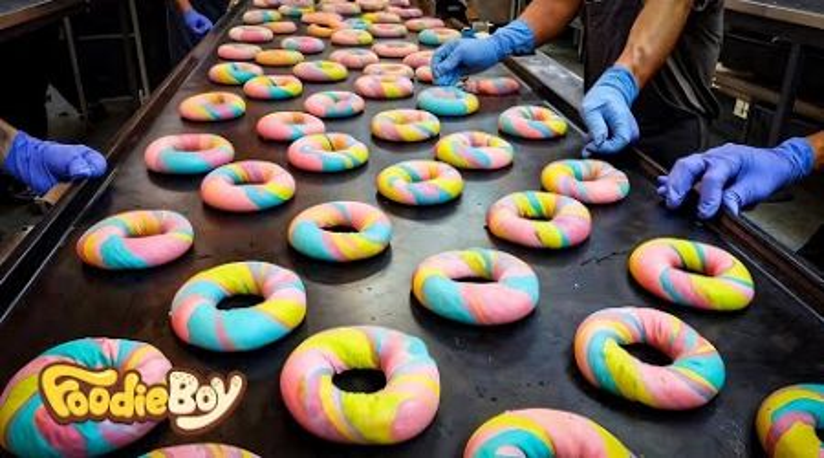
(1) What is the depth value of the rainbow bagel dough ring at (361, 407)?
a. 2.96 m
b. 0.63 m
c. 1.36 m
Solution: b
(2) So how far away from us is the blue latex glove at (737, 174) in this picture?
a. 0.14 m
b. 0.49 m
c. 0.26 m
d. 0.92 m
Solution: d
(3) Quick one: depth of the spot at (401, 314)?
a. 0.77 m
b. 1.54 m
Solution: a
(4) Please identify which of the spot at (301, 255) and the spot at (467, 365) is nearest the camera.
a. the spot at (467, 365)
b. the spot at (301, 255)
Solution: a
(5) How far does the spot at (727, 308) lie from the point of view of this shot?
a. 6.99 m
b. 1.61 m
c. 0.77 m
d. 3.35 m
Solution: c
